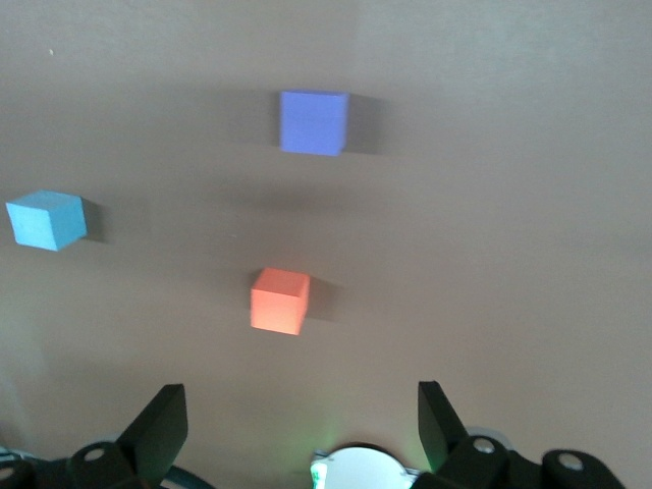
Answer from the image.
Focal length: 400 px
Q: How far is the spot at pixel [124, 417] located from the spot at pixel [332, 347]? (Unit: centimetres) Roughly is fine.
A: 47
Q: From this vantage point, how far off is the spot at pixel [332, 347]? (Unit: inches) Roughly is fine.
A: 24
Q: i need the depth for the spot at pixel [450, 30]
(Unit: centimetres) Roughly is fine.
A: 40
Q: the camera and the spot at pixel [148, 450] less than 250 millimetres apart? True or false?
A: True.
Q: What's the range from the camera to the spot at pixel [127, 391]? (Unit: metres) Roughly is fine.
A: 0.73
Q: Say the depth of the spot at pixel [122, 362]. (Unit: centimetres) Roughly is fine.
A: 70
